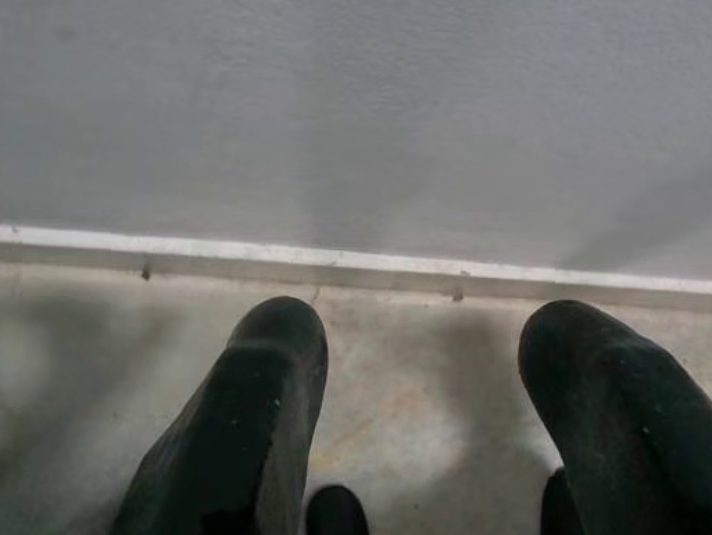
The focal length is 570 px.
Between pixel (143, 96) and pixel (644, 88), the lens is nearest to pixel (644, 88).
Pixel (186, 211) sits 53.5 centimeters from the camera.
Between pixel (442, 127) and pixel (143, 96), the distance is 18.7 centimeters.
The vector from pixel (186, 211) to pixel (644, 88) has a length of 39.6 centimeters.
